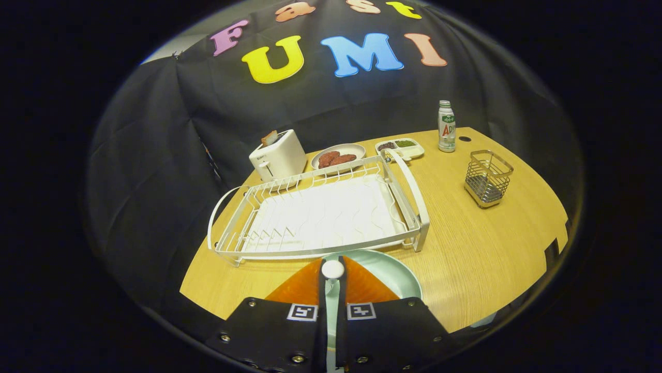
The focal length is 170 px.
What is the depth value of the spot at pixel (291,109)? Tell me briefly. About 0.683 m.
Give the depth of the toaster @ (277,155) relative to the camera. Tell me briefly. 0.456 m.
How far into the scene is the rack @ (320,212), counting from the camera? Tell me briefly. Roughly 0.382 m.
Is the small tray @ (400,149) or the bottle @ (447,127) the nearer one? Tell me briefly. The bottle, it seems.
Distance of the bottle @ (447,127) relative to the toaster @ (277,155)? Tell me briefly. Close to 0.516 m.
